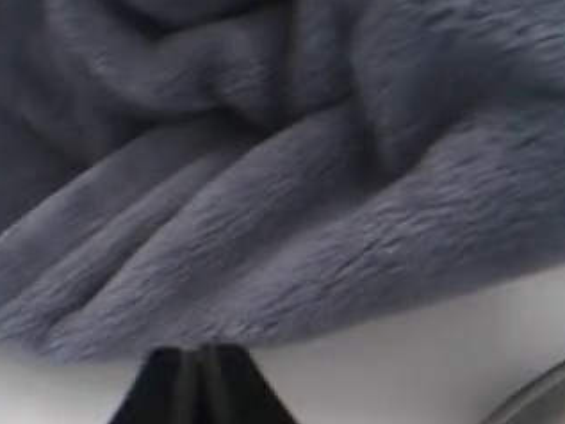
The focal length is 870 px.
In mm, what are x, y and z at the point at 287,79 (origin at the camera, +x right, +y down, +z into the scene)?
(1, -37, 249)

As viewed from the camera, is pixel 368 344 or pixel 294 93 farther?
pixel 368 344

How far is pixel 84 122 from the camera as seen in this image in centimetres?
28.1

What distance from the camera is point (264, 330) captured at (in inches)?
9.45

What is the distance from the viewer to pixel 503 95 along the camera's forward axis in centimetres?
20.9

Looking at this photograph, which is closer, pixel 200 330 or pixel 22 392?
pixel 200 330

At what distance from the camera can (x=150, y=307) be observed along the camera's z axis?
0.838 ft

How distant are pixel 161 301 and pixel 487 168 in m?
0.101

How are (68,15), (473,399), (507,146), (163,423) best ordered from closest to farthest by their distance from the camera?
(163,423), (507,146), (68,15), (473,399)

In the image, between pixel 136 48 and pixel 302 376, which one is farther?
pixel 302 376

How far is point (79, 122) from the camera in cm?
28.4

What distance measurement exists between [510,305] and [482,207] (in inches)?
3.20

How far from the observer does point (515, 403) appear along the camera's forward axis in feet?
0.854

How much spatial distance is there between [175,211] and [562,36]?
4.59 inches

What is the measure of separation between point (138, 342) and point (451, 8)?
13.2 centimetres

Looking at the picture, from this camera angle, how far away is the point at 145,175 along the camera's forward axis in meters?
0.266

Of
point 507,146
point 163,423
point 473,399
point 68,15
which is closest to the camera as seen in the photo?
point 163,423

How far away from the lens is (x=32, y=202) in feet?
0.994

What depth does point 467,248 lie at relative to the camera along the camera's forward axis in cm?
21.4

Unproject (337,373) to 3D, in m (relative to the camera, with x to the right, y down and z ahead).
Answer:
(0.017, 0.051, 0.282)

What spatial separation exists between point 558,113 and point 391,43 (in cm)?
4.0

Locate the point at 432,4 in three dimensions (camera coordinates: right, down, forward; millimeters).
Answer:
(33, -46, 202)

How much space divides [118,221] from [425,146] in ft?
0.317
